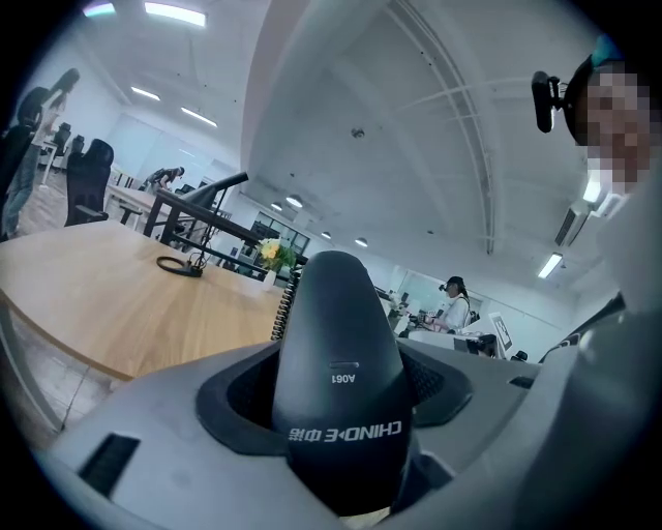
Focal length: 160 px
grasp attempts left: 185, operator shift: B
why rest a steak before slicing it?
Resting helps the meat hold on to its juices when it's cut.
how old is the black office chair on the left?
Can't tell its age from a photo
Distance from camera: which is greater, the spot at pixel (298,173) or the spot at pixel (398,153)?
spot at pixel (298,173)
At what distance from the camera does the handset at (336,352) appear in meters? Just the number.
0.08
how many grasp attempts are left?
185 attempts
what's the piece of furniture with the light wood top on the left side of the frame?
It's a table.
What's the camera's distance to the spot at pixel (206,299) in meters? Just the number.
0.46
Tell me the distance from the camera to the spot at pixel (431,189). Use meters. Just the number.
2.74
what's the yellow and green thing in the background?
A bunch of flowers
